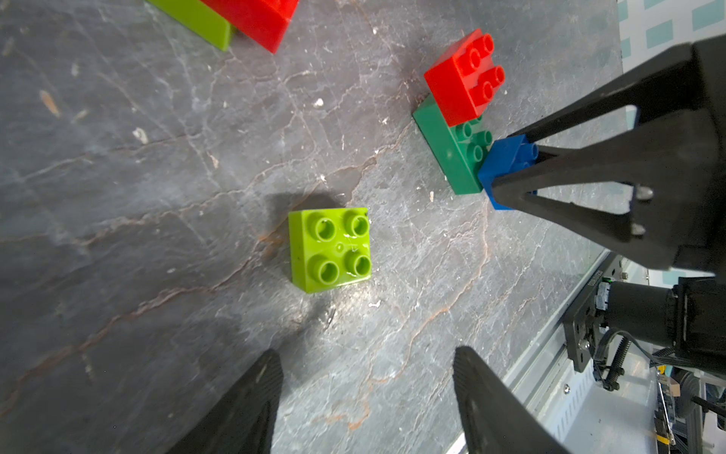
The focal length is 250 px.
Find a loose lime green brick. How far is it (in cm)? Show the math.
Location: (330, 249)
Endpoints: (328, 209), (332, 288)
Size in the image = sqrt((332 - 328)^2 + (288 - 209)^2) = 79 px
Physical size ≈ 3.1 cm
Distance = focal length * physical size / size in the image = 250 * 3.1 / 79 = 9.8 cm
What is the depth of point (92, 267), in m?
0.081
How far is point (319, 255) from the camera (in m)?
0.103
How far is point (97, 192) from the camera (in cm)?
8.2
